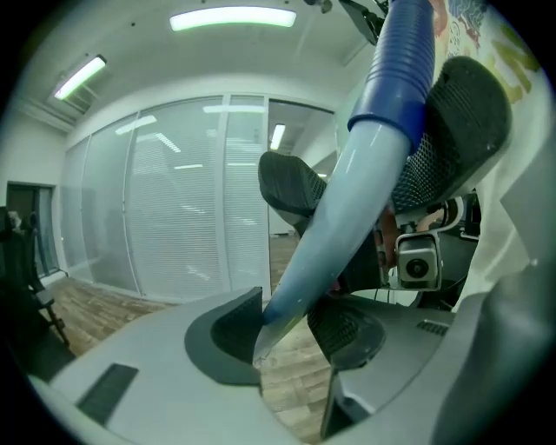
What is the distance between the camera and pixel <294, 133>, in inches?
126.9 in.
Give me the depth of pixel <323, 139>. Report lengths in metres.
2.573 m.
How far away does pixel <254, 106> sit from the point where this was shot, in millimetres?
1204 mm.
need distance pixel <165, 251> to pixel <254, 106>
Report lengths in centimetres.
190.8 cm.
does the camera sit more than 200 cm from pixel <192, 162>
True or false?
False.
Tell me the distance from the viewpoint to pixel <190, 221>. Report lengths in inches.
46.7 in.
